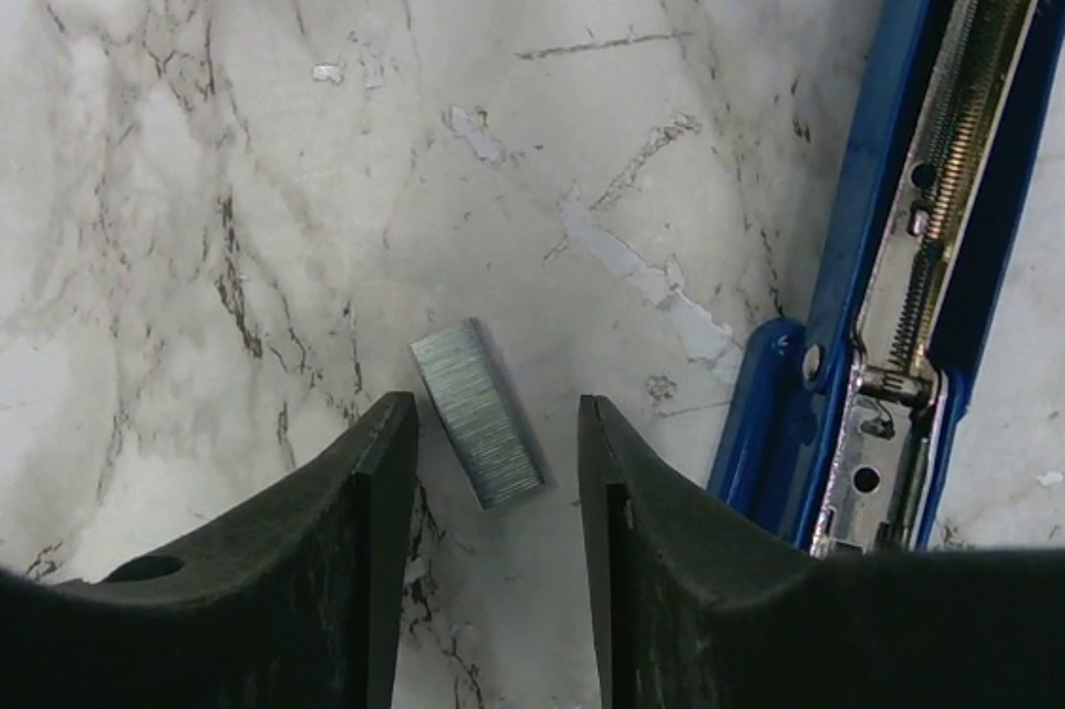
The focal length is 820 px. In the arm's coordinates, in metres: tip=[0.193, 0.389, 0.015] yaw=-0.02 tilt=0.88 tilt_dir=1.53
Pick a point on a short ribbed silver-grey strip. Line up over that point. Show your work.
Short ribbed silver-grey strip: at (462, 373)
Where the gripper would land: (501, 409)
Gap right in the picture ≈ -0.008 m
Gap up in the picture ≈ 0.007 m
Picture right, in the arm's axes = (cos(yaw), sin(yaw)) = (cos(-0.02), sin(-0.02)) = (1.000, -0.020)
Picture up, in the arm's axes = (-sin(yaw), cos(yaw)) = (0.020, 1.000)
Move = gap right * picture right + gap up * picture up = -0.008 * (1.000, -0.020) + 0.007 * (0.020, 1.000) = (-0.008, 0.007) m
Goal = tip + move = (0.193, 0.389) + (-0.008, 0.007) = (0.185, 0.396) m
Distance to move = sqrt((-0.008)^2 + 0.007^2) = 0.011 m
Lined up to begin with (within 0.02 m)? 0.011 < 0.02, so yes
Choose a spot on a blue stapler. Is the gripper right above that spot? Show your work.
Blue stapler: at (857, 379)
Where the gripper would land: (501, 409)
Gap right in the picture ≈ 0.055 m
Gap up in the picture ≈ 0.007 m
Picture right, in the arm's axes = (cos(yaw), sin(yaw)) = (cos(-0.02), sin(-0.02)) = (1.000, -0.020)
Picture up, in the arm's axes = (-sin(yaw), cos(yaw)) = (0.020, 1.000)
Move = gap right * picture right + gap up * picture up = 0.055 * (1.000, -0.020) + 0.007 * (0.020, 1.000) = (0.055, 0.006) m
Goal = tip + move = (0.193, 0.389) + (0.055, 0.006) = (0.248, 0.395) m
Distance to move = sqrt(0.055^2 + 0.006^2) = 0.055 m
Lined up (within 0.02 m)? 0.055 >= 0.02, so no
